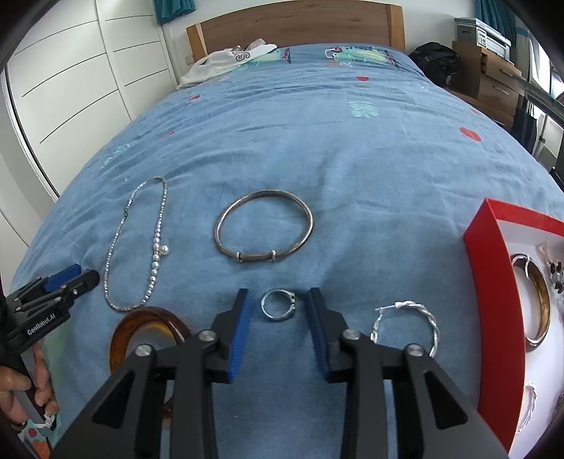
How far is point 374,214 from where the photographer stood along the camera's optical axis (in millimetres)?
136

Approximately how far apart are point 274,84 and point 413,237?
0.54 m

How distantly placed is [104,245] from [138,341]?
120 mm

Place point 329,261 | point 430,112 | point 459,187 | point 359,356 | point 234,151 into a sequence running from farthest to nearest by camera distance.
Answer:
point 430,112
point 234,151
point 459,187
point 329,261
point 359,356

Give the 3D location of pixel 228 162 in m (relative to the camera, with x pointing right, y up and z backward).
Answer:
(-0.052, 0.077, -0.209)

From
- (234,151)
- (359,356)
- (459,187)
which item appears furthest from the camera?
(234,151)

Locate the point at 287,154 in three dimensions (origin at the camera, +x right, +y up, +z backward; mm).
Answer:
(8, 81, -201)

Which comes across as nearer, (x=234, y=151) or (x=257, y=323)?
(x=257, y=323)

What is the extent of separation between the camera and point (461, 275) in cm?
9.7

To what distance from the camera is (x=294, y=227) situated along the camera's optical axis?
5.71 inches

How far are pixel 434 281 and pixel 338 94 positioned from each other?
0.39 metres

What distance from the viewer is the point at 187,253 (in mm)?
146

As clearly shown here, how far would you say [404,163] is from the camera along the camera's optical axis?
17.3 centimetres

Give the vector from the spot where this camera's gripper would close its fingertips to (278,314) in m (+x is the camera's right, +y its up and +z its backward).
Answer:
(-0.001, -0.004, 0.020)

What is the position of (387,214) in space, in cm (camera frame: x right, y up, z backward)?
(7.4, 1.6, -13.5)

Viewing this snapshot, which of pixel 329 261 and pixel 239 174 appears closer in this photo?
pixel 329 261

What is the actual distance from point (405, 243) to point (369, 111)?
0.26 metres

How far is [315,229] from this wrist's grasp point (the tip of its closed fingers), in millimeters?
49

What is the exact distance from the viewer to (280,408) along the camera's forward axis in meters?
0.08

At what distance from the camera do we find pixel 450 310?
8.7 cm

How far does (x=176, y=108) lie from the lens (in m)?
0.50

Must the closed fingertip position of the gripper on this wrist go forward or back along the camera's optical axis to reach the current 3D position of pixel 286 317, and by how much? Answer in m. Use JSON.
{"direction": "back", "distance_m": 0.022}

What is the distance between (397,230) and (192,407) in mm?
139

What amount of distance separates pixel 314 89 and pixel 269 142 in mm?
281

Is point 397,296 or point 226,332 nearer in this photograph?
point 226,332

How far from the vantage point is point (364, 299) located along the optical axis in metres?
0.10

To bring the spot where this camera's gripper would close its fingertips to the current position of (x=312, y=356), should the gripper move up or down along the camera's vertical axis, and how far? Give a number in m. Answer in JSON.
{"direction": "down", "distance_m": 0.021}
